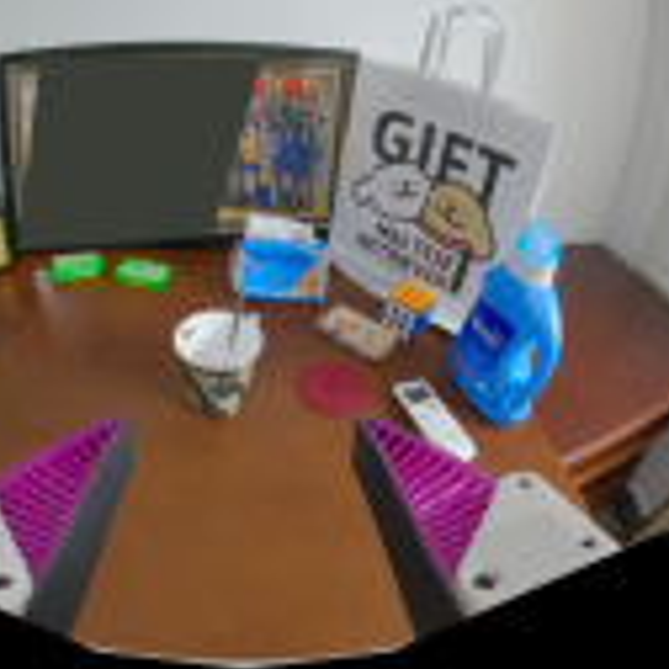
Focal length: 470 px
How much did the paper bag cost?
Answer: Can't tell from the photo.
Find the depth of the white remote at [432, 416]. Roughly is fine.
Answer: 55 centimetres
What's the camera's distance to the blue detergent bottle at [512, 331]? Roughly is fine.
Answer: 52 centimetres
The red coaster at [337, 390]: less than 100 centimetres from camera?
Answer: Yep
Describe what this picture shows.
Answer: A gripper with purple ribbed fingers reaches over a brown table holding a paper cup, a puzzle cube, a remote, a blue bottle and a printed bag, with a framed picture behind them.
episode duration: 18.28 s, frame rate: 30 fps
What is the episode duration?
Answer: The episode duration is 18.28 s.
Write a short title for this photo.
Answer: Gripper Over a Cluttered Desk
